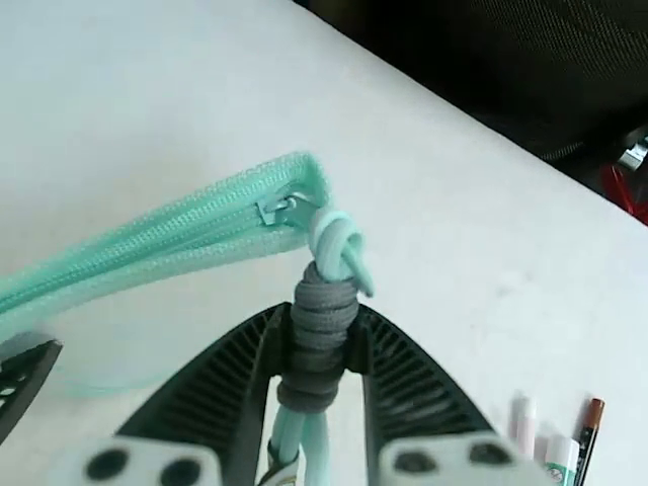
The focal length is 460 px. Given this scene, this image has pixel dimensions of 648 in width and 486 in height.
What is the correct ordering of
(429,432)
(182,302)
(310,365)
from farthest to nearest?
1. (182,302)
2. (310,365)
3. (429,432)

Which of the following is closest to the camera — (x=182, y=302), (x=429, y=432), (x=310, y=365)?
(x=429, y=432)

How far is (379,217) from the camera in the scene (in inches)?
15.87

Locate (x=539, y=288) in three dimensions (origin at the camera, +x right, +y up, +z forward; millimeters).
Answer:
(192, -45, 401)

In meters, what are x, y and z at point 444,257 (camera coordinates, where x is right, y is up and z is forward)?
(0.110, -0.019, 0.398)

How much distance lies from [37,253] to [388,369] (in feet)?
1.084

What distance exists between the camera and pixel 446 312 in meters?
0.380

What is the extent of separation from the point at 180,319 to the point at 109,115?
0.632ft

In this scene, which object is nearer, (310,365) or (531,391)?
(310,365)

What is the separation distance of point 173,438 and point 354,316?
63 mm

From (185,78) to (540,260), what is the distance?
362 mm

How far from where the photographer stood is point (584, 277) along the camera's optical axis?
412 millimetres

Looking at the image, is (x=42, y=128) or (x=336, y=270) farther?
(x=42, y=128)

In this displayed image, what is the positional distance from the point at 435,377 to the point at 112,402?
28.7 cm

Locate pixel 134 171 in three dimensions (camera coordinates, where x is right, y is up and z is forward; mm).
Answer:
(-153, 54, 384)

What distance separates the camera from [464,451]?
0.078m

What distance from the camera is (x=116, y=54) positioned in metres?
0.427

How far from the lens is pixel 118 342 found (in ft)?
1.096

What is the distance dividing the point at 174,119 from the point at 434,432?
0.384 m

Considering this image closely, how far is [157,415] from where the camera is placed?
0.088 metres

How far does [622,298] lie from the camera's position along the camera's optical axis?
411 millimetres

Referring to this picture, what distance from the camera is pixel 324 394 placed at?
13.9 cm
